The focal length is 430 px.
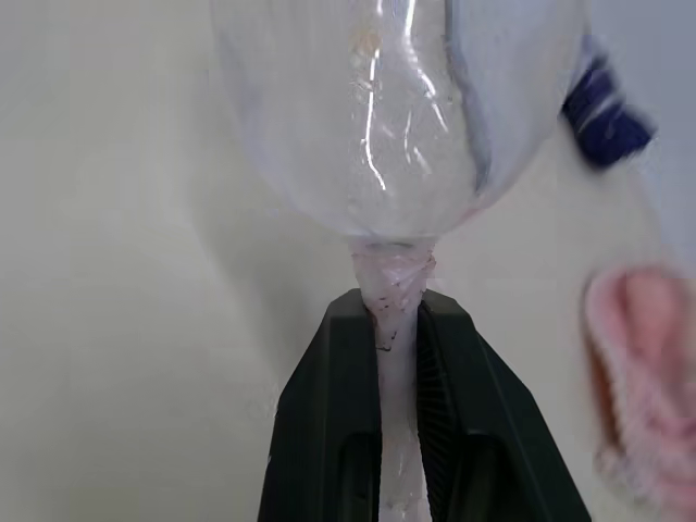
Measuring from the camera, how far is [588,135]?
0.39 metres

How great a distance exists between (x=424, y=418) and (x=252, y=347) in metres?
0.10

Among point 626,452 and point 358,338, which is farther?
point 626,452

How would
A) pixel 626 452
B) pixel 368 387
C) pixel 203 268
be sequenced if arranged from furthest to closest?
1. pixel 626 452
2. pixel 203 268
3. pixel 368 387

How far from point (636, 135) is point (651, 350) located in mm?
197

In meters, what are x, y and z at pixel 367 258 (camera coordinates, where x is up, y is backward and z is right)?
(0.000, -0.077, 0.004)

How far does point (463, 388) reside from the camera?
6.4 centimetres

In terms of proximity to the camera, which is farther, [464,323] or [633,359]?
[633,359]

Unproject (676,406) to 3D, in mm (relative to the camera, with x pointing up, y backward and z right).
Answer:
(-103, -298, 235)

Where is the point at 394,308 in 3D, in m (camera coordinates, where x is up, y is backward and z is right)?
(-0.009, -0.078, 0.009)

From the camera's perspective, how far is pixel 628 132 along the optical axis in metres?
0.38

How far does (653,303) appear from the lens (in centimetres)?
32.7

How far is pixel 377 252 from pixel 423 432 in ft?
0.10

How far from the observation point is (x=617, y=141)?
15.01 inches

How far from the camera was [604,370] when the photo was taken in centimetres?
30.4

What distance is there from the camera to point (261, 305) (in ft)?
0.54

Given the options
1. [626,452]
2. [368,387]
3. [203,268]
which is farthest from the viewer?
[626,452]

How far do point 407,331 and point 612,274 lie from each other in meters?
0.34

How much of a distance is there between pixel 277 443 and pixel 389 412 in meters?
0.03

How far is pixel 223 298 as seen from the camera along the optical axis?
0.517ft

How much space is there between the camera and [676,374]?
301 mm

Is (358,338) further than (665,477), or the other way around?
(665,477)
